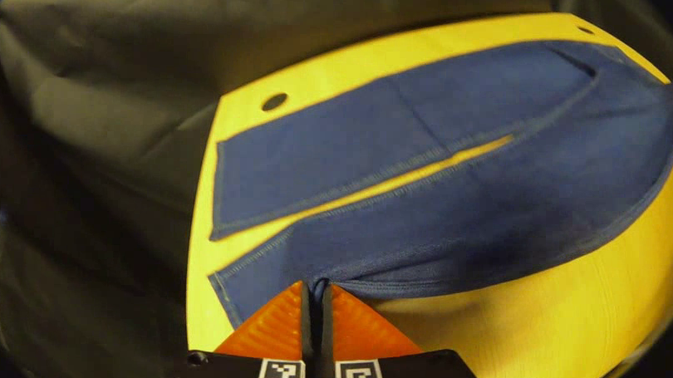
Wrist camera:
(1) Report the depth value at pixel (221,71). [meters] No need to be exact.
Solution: Somewhere near 0.42 meters.
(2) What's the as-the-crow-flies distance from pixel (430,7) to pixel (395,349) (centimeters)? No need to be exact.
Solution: Estimated: 59 centimeters.
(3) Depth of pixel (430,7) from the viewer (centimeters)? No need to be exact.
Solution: Its depth is about 38 centimeters.
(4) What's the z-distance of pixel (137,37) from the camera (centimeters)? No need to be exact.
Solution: Roughly 29 centimeters.
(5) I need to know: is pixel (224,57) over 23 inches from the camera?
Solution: No.
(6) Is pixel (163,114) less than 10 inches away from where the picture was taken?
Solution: No.
